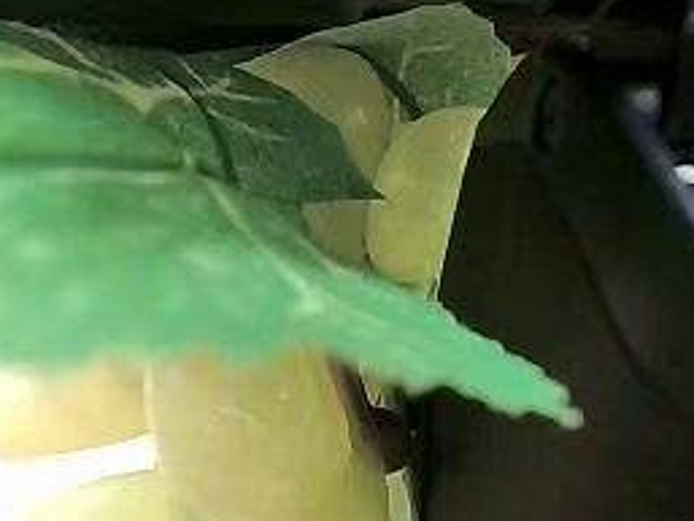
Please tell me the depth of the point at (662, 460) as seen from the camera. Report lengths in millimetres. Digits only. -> 69
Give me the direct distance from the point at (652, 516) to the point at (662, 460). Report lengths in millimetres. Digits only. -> 6
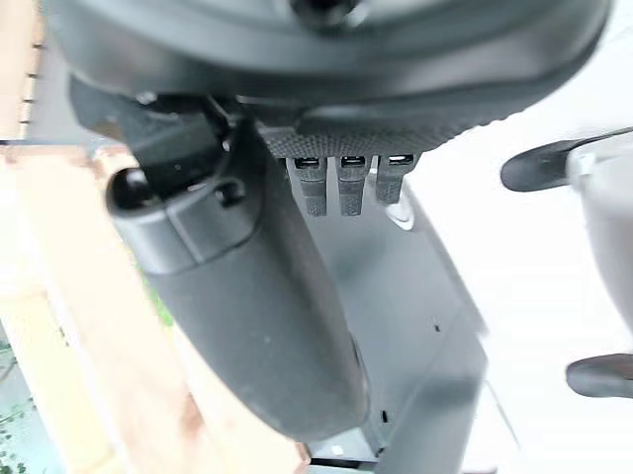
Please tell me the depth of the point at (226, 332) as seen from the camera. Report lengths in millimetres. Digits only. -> 70
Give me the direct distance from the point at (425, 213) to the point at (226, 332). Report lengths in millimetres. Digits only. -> 613
